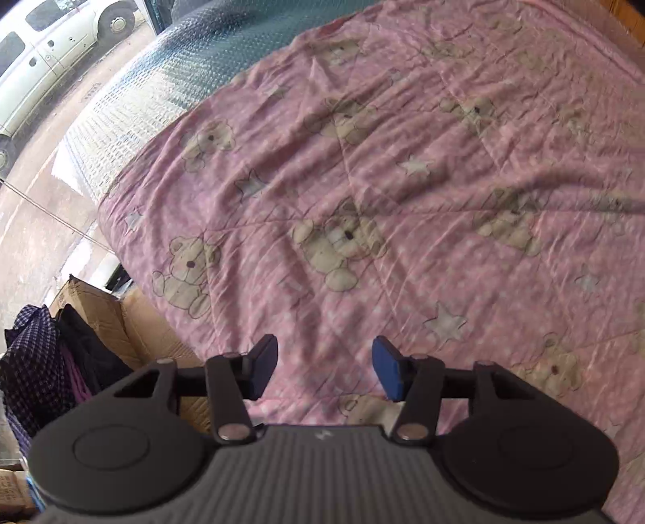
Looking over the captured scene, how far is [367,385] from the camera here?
18.8 centimetres

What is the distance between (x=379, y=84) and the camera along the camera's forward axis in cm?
26.2

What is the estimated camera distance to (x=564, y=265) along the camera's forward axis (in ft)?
0.62

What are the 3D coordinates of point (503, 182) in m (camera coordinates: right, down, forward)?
(0.151, -0.079, 0.214)

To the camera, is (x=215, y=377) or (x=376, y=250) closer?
(x=215, y=377)

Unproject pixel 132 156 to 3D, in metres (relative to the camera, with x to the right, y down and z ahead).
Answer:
(-0.230, -0.142, 0.287)

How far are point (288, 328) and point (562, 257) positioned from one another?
0.743ft

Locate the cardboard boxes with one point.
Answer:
(14, 486)

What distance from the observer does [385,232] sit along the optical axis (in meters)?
0.22

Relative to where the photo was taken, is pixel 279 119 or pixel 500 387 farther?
pixel 279 119

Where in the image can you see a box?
(117, 319)

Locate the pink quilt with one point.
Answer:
(403, 194)

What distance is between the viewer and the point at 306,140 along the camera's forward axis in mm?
250

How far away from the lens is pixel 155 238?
0.24 m

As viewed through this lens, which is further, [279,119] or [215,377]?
[279,119]

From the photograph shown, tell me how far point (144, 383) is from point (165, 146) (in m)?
0.29

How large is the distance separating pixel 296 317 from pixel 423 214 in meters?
0.12

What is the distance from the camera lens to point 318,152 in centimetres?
24.4

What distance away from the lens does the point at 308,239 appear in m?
0.22

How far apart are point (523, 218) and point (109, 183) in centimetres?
43.2
